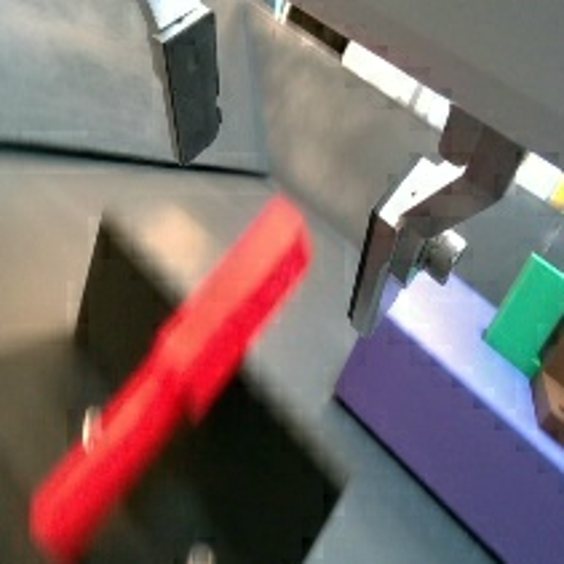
**What's the difference between how far the spot at pixel (495, 276) is and how far the spot at pixel (477, 522) is from the camera? Reply in plain English.**
The distance from the camera to the spot at pixel (495, 276) exceeds that to the spot at pixel (477, 522) by 26.7 centimetres.

**What's the difference between how far the spot at pixel (300, 199) is and how far the spot at pixel (332, 404) is from the camera? Reply in plain English.**
The distance from the camera to the spot at pixel (300, 199) exceeds that to the spot at pixel (332, 404) by 32.9 centimetres.

**What's the difference between how far the spot at pixel (557, 255) is and how far the spot at pixel (380, 367) is from the camera? Reply in plain English.**
The distance from the camera to the spot at pixel (557, 255) exceeds that to the spot at pixel (380, 367) by 22.8 centimetres.

**Could you estimate how far the spot at pixel (359, 450) is from the camera? Reply in plain English.**
The spot at pixel (359, 450) has a depth from the camera of 23.5 centimetres.

